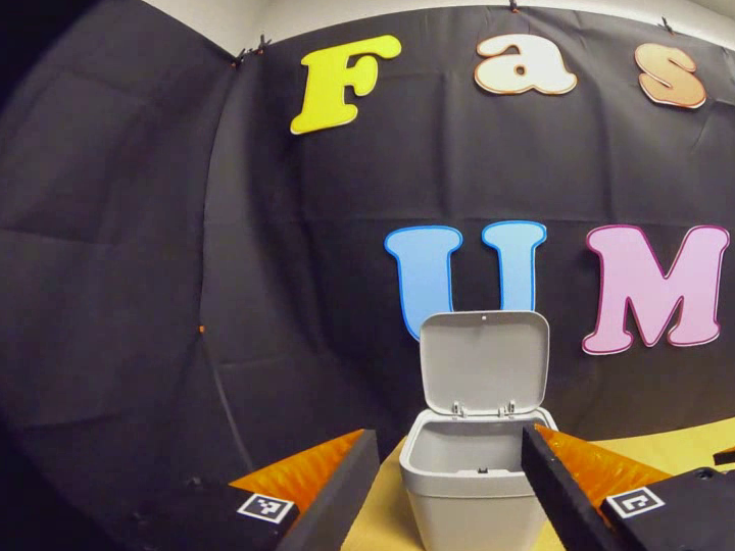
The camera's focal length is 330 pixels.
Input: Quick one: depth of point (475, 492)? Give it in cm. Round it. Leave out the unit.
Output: 27
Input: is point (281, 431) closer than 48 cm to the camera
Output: No.
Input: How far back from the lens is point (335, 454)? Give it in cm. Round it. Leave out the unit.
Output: 12
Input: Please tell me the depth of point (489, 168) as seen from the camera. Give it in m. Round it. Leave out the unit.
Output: 0.63
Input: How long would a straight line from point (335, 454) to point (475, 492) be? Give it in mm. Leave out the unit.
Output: 272
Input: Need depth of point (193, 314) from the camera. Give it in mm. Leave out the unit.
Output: 770
